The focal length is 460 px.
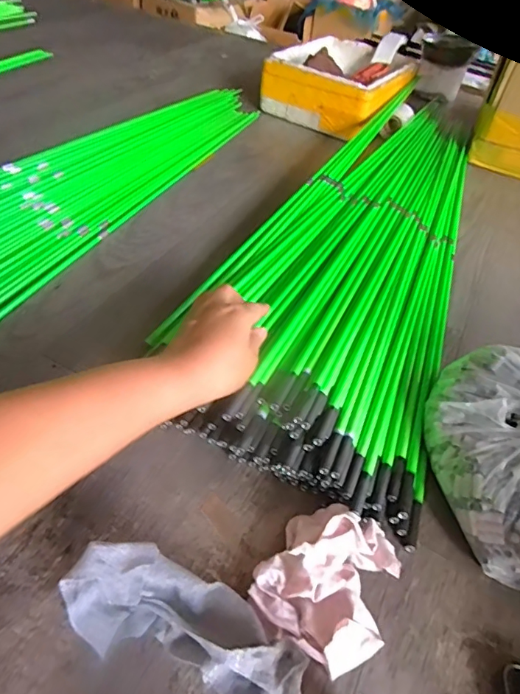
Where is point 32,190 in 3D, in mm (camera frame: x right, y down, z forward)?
(-312, -215, 637)

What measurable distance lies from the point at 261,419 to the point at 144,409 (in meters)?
0.118

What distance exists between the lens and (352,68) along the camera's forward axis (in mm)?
1008

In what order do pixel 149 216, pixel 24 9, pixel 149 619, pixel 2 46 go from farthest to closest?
pixel 24 9 → pixel 2 46 → pixel 149 216 → pixel 149 619

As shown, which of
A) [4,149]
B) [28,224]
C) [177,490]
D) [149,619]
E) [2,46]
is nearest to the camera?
[149,619]

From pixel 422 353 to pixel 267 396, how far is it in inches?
7.59

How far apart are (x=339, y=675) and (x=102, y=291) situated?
43.1 cm

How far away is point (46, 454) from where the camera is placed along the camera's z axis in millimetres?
261

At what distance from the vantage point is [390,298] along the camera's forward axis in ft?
1.704

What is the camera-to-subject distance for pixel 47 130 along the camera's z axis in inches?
33.39

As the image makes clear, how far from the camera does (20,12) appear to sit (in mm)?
1288

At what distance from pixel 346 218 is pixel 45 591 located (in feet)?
1.718

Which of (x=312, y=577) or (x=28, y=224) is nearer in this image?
(x=312, y=577)

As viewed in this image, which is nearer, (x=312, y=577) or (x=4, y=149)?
(x=312, y=577)

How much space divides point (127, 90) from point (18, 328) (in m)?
0.735

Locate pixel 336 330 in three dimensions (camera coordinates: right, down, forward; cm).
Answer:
(7.5, -1.6, 45.1)

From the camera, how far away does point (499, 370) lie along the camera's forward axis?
1.374ft

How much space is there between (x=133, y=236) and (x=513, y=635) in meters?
0.565

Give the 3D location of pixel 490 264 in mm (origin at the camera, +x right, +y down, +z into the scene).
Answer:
(325, -115, 653)

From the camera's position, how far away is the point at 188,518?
362mm

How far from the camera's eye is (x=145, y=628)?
0.303 metres

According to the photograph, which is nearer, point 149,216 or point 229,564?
point 229,564

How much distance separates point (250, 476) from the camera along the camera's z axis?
0.391 m
